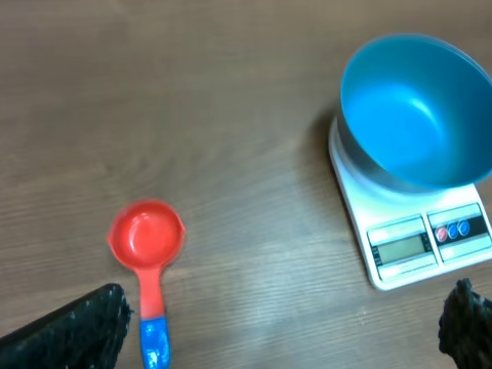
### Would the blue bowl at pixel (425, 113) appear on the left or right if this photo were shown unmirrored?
right

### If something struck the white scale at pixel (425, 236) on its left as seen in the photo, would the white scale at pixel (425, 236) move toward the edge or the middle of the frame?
the edge

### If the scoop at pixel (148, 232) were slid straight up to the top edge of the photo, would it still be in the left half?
yes

